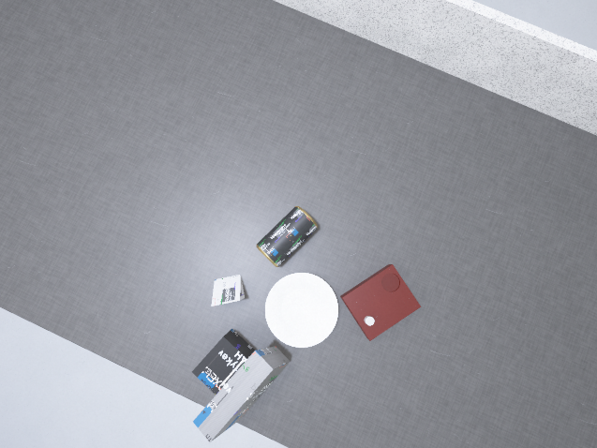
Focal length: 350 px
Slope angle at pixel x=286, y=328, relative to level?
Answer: around 24 deg
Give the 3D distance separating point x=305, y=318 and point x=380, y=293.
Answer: around 165 millimetres
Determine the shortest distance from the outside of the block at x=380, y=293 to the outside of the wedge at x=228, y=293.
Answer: around 204 millimetres
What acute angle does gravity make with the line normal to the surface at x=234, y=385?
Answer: around 14 deg
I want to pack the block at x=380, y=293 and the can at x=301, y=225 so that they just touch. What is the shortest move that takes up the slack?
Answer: around 136 millimetres
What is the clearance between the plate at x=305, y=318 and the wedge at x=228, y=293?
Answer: around 47 millimetres
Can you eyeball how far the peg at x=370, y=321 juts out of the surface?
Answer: around 14 millimetres
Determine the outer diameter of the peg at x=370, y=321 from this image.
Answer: around 18 millimetres
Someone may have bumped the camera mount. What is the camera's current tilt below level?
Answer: around 83 deg
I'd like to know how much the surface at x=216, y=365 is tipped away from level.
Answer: around 0 deg
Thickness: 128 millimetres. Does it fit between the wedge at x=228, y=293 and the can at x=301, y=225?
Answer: no
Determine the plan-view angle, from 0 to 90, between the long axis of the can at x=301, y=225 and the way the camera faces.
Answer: around 43 deg
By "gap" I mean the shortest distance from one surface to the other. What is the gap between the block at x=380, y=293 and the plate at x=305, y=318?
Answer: around 10 millimetres
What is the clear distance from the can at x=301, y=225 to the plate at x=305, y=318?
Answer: around 26 millimetres
